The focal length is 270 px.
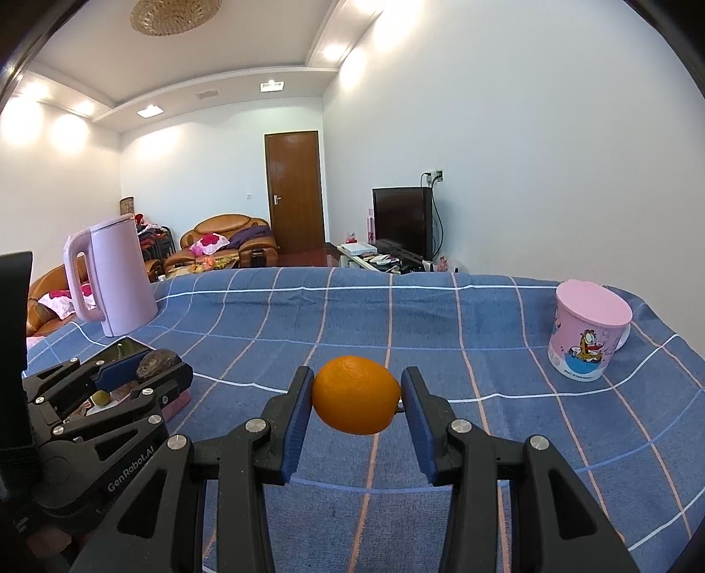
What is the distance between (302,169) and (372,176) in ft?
6.751

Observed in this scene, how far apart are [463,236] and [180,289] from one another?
1395 mm

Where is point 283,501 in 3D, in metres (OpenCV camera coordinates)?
(-0.048, 0.132, 0.141)

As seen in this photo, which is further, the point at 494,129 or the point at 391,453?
the point at 494,129

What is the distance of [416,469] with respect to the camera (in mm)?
161

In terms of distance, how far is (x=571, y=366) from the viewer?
0.218 metres

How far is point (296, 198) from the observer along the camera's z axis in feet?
13.320

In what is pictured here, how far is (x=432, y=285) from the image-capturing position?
350 mm

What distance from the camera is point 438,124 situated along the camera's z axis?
1.336m

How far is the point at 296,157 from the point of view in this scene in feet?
12.536

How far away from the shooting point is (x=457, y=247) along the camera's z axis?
58.23 inches

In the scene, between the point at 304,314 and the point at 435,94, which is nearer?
the point at 304,314

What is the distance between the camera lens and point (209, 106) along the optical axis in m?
3.015

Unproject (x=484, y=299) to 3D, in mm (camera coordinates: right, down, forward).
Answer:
(167, -6, 325)

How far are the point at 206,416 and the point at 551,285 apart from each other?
0.453m

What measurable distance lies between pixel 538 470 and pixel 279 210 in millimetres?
4441

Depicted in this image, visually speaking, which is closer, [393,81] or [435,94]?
[435,94]
